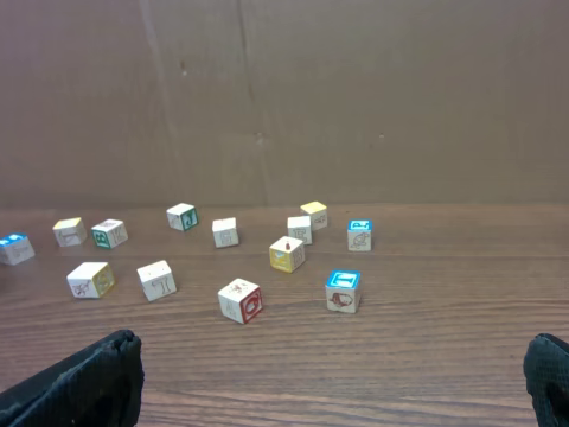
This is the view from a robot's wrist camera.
Placing cropped thumbnails of the pale cube near (154, 274) and the wooden cube near (240, 297) side by side in their original left-to-right order, which would be at the left end, the pale cube near (154, 274) or the wooden cube near (240, 297)? the pale cube
Approaching the wooden cube near (240, 297) to sweep it over to the pale cube near (154, 274): come at it from the right or left, in camera terms? right
Which thirds line would the green-faced cube near (181, 214) have to cross the centre of the frame to reach: left or right? right
